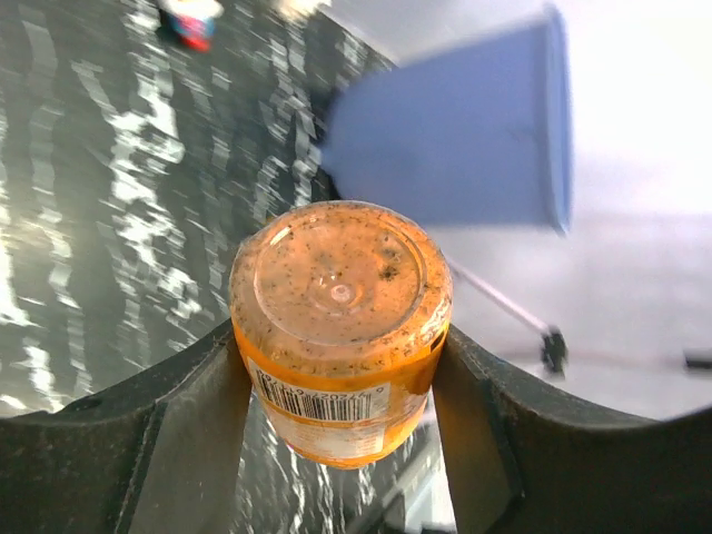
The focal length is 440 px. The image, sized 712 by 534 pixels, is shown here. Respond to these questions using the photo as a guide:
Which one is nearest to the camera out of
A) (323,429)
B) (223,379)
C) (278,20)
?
(223,379)

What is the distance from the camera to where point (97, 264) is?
311mm

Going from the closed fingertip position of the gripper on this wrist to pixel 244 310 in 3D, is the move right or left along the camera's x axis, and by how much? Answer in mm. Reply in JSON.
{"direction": "left", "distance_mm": 25}

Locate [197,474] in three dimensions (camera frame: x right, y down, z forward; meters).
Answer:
(-0.029, 0.040, 0.085)

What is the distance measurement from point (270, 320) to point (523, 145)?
37.8cm

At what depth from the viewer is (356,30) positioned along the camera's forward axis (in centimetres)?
62.1

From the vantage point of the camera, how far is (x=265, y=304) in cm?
11.1

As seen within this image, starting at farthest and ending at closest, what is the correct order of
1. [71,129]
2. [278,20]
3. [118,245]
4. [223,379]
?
[278,20]
[118,245]
[71,129]
[223,379]

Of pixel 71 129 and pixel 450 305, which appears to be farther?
pixel 71 129

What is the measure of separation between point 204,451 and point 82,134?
296 millimetres

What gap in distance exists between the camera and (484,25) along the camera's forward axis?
2.152ft

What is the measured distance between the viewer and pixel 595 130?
0.686m

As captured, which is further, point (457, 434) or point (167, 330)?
point (167, 330)

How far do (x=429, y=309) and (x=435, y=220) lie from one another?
44.4 centimetres

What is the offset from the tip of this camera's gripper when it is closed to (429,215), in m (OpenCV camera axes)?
(0.101, -0.085, 0.379)

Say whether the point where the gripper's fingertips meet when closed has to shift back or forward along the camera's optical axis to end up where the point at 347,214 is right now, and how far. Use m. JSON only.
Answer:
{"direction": "back", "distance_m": 0.018}

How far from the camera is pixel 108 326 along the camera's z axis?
31.8cm

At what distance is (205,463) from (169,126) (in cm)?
33.9

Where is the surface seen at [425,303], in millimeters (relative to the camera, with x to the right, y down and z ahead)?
(20, 8, 113)

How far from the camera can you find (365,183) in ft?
1.737

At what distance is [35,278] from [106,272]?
1.86 inches

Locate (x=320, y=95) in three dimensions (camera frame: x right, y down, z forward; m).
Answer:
(-0.034, -0.225, 0.557)

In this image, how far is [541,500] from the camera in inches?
2.53

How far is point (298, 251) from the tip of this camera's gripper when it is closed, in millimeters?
37

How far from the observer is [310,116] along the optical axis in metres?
0.537

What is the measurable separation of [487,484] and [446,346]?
1.54 inches

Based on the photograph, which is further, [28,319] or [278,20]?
[278,20]
